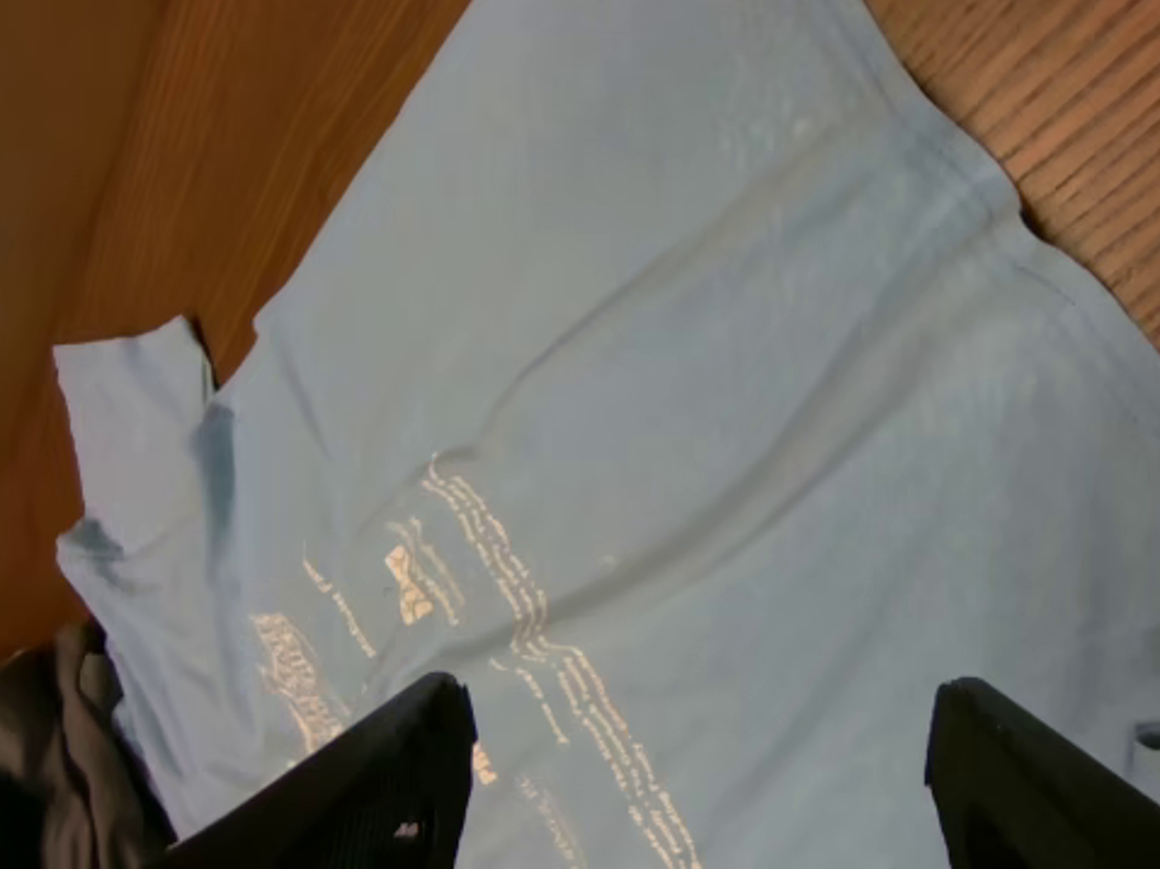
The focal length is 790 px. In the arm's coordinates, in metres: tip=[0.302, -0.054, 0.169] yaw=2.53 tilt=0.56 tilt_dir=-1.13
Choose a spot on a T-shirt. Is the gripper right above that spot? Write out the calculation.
T-shirt: pixel (692, 442)
Spot straight below the gripper: (975, 461)
Error right in the picture ≈ -0.105 m
Error up in the picture ≈ -0.004 m
Picture right, in the arm's axes = (cos(yaw), sin(yaw)) = (cos(2.53), sin(2.53)) = (-0.819, 0.574)
Picture up, in the arm's axes = (-sin(yaw), cos(yaw)) = (-0.574, -0.819)
Move = error right × picture right + error up × picture up = -0.105 × (-0.819, 0.574) + (-0.004) × (-0.574, -0.819) = (0.088, -0.057) m
Goal = tip + move = (0.302, -0.054) + (0.088, -0.057) = (0.390, -0.111) m
Length of the move = √(0.088² + (-0.057)²) = 0.105 m
Lined up (within 0.02 m)? 0.105 ≥ 0.02, so no
